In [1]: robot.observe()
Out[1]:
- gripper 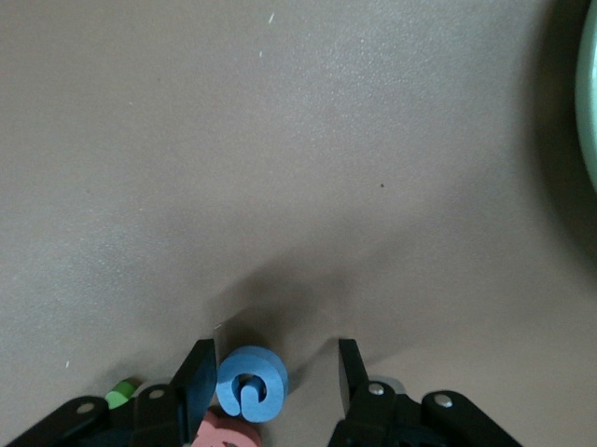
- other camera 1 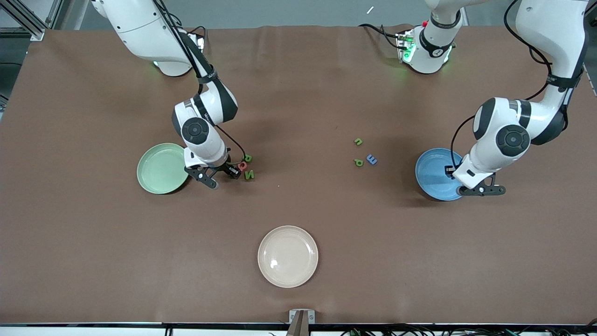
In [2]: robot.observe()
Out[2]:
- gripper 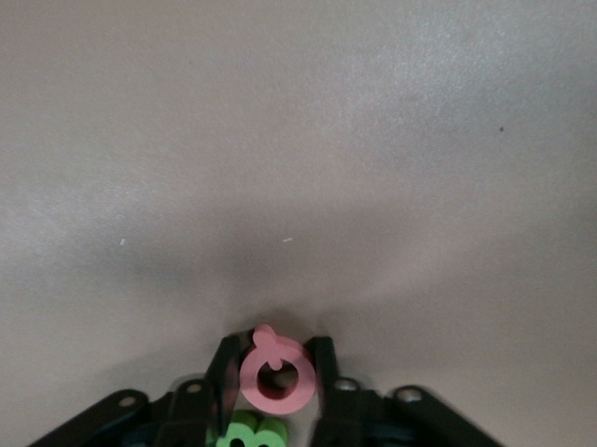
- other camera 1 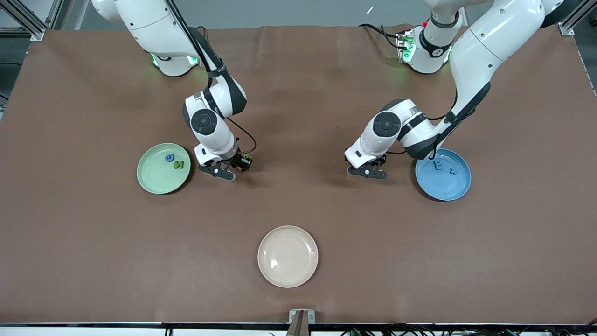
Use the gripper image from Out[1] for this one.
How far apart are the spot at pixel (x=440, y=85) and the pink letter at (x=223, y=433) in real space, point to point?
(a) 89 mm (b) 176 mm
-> b
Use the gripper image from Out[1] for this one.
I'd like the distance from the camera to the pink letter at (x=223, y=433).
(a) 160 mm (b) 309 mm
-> a
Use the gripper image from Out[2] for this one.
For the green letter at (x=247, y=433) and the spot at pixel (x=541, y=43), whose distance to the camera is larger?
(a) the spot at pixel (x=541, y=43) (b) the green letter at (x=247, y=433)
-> b
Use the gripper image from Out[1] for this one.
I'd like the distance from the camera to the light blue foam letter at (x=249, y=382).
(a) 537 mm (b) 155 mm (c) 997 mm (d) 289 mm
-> b
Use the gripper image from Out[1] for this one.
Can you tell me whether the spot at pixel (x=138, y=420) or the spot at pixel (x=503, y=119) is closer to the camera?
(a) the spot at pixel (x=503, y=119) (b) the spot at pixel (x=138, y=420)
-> b
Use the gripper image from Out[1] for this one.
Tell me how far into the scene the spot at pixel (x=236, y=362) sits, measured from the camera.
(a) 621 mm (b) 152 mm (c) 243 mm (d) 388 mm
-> b
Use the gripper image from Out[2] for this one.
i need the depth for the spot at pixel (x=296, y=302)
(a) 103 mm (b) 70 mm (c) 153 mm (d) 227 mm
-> c
